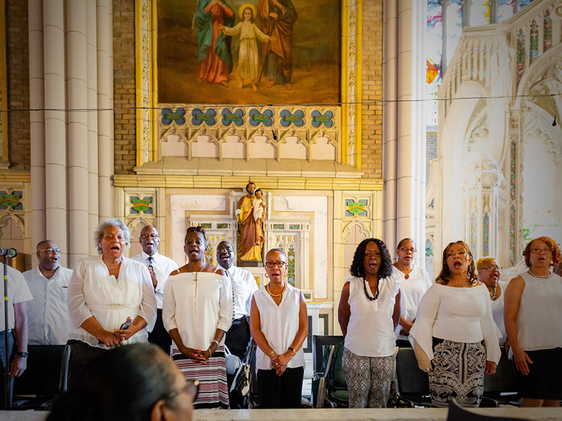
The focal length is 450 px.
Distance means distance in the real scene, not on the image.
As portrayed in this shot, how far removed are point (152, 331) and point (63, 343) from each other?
2.95 feet

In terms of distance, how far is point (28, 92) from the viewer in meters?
6.55

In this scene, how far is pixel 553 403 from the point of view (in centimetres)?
306

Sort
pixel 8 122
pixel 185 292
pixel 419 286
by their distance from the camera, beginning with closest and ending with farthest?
pixel 185 292 < pixel 419 286 < pixel 8 122

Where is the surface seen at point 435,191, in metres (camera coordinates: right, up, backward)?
(2.59, 0.32, -7.54)

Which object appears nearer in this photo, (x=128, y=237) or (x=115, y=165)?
(x=128, y=237)

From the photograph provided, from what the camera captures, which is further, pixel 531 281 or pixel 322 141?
pixel 322 141

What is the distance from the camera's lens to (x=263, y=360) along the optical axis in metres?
3.00

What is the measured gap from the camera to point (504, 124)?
7.20 m

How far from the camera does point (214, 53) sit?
22.6 ft

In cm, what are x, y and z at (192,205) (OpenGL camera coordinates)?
(-134, 7, -673)

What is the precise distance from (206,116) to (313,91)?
5.61 ft

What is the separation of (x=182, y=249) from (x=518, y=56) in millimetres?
6035

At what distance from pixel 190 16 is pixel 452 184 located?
196 inches

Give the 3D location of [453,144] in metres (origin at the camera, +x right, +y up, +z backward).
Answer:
(2.87, 1.11, -7.52)

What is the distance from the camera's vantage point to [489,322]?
2873 mm

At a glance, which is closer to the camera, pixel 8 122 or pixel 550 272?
pixel 550 272

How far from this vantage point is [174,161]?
6773mm

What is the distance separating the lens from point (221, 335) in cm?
306

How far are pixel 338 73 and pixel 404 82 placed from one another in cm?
101

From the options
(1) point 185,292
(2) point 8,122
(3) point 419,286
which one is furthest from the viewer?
(2) point 8,122

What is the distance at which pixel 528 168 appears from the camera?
7050mm

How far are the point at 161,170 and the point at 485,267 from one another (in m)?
4.64
